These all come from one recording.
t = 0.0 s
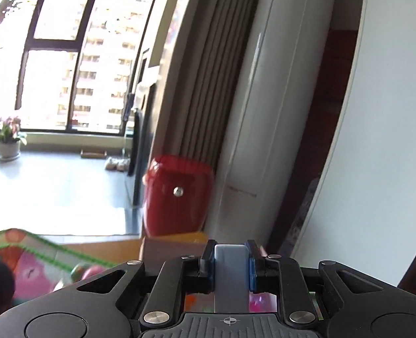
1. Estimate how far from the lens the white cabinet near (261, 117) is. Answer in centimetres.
96.1 cm
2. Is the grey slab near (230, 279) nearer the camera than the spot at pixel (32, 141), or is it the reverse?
The grey slab near (230, 279)
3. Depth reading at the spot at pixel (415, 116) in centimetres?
51.4 cm
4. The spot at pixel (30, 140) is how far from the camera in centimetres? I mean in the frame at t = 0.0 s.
222.9 cm
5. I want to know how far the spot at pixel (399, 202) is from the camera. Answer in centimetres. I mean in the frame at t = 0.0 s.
55.2 cm
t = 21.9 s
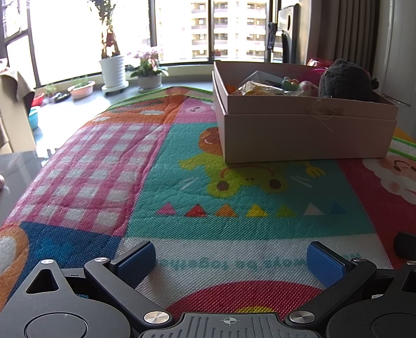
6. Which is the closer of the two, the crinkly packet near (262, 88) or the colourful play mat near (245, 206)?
The colourful play mat
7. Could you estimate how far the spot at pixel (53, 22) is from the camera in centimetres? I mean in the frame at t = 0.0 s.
196.6 cm
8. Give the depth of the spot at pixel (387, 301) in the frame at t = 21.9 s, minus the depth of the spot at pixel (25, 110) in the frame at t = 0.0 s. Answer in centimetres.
-214.9 cm
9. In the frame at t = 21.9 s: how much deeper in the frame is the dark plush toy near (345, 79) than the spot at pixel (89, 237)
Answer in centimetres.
7.1 cm
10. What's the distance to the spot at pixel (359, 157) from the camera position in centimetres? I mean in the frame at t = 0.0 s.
69.4 cm
